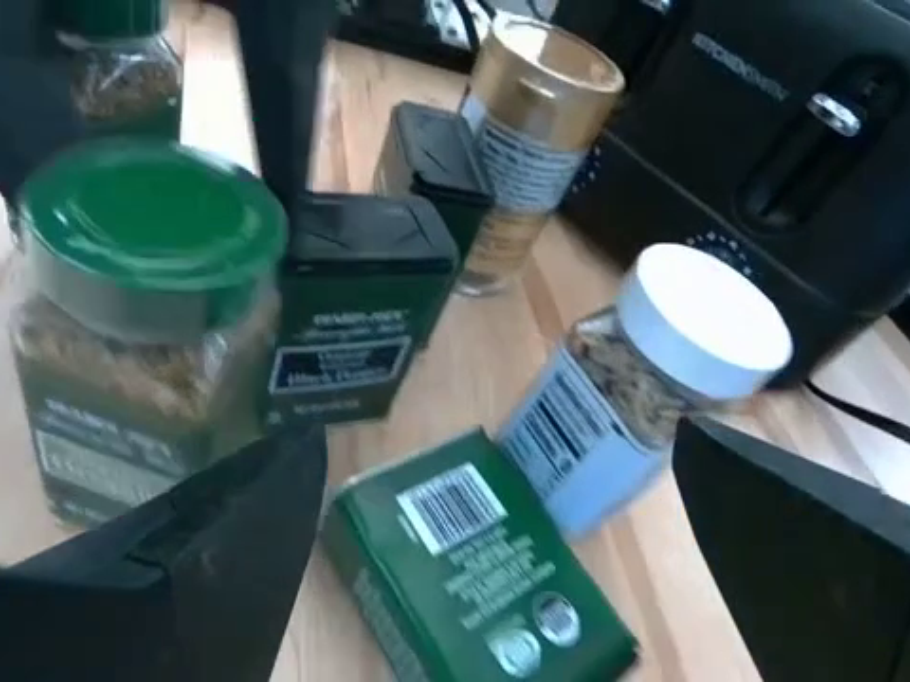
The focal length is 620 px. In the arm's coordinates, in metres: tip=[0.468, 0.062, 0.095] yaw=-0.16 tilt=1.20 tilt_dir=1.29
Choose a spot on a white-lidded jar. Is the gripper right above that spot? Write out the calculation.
White-lidded jar: pixel (668, 370)
Where the gripper would land: (400, 612)
Gap right in the picture ≈ 0.048 m
Gap up in the picture ≈ 0.038 m
Picture right, in the arm's axes = (cos(yaw), sin(yaw)) = (cos(-0.16), sin(-0.16)) = (0.987, -0.159)
Picture up, in the arm's axes = (-sin(yaw), cos(yaw)) = (0.159, 0.987)
Move = gap right × picture right + gap up × picture up = 0.048 × (0.987, -0.159) + 0.038 × (0.159, 0.987) = (0.053, 0.030) m
Goal = tip + move = (0.468, 0.062) + (0.053, 0.030) = (0.521, 0.092) m
Length of the move = √(0.053² + 0.030²) = 0.061 m
Lined up (within 0.02 m)? 0.061 ≥ 0.02, so no
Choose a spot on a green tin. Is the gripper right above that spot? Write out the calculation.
Green tin: pixel (478, 552)
Where the gripper would land: (400, 612)
Gap right in the picture ≈ 0.019 m
Gap up in the picture ≈ 0.017 m
Picture right, in the arm's axes = (cos(yaw), sin(yaw)) = (cos(-0.16), sin(-0.16)) = (0.987, -0.159)
Picture up, in the arm's axes = (-sin(yaw), cos(yaw)) = (0.159, 0.987)
Move = gap right × picture right + gap up × picture up = 0.019 × (0.987, -0.159) + 0.017 × (0.159, 0.987) = (0.021, 0.014) m
Goal = tip + move = (0.468, 0.062) + (0.021, 0.014) = (0.489, 0.076) m
Length of the move = √(0.021² + 0.014²) = 0.025 m
Lined up (within 0.02 m)? 0.025 ≥ 0.02, so no
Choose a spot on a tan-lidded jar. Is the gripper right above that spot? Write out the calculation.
Tan-lidded jar: pixel (535, 114)
Where the gripper would land: (400, 612)
Gap right in the picture ≈ 0.024 m
Gap up in the picture ≈ 0.161 m
Picture right, in the arm's axes = (cos(yaw), sin(yaw)) = (cos(-0.16), sin(-0.16)) = (0.987, -0.159)
Picture up, in the arm's axes = (-sin(yaw), cos(yaw)) = (0.159, 0.987)
Move = gap right × picture right + gap up × picture up = 0.024 × (0.987, -0.159) + 0.161 × (0.159, 0.987) = (0.049, 0.155) m
Goal = tip + move = (0.468, 0.062) + (0.049, 0.155) = (0.517, 0.217) m
Length of the move = √(0.049² + 0.155²) = 0.163 m
Lined up (within 0.02 m)? 0.163 ≥ 0.02, so no
